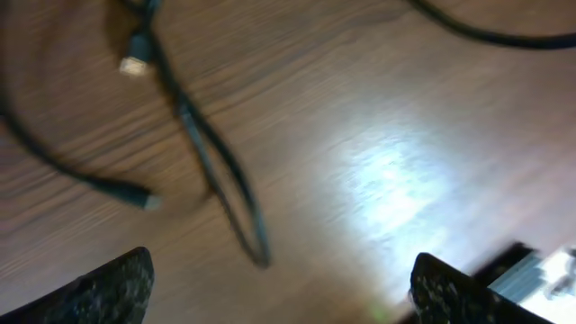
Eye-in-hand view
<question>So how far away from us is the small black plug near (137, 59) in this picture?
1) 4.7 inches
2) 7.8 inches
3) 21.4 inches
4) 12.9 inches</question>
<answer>2) 7.8 inches</answer>
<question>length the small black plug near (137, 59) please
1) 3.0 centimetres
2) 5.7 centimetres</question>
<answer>1) 3.0 centimetres</answer>
